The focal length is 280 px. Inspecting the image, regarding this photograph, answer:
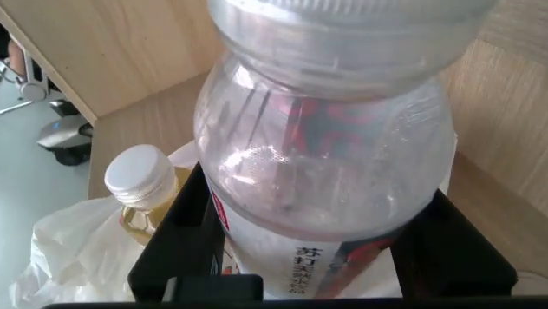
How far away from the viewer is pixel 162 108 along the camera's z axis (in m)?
0.55

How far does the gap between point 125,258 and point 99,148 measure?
1.105 feet

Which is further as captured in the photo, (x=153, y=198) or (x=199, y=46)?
(x=199, y=46)

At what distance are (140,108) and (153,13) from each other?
0.18 m

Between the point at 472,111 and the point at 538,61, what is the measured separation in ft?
0.27

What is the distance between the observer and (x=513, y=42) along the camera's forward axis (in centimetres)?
23.6

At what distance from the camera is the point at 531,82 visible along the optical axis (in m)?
0.24

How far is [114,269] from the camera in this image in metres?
0.23

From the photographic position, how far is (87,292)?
0.683 ft

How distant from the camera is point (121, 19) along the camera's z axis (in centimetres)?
49.2

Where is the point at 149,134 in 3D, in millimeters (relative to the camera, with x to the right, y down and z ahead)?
(-222, -37, 502)

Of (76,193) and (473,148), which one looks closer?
(473,148)

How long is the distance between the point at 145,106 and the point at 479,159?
56.6 centimetres

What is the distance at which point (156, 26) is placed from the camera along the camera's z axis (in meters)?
0.52

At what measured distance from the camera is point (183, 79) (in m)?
0.60

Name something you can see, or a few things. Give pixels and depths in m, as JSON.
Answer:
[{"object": "yellow bottle", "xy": [145, 193], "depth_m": 0.169}]

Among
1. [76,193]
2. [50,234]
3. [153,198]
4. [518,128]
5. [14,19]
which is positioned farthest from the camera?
[76,193]

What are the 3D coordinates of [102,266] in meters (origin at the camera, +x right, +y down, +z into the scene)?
(-0.140, 0.091, 0.229)
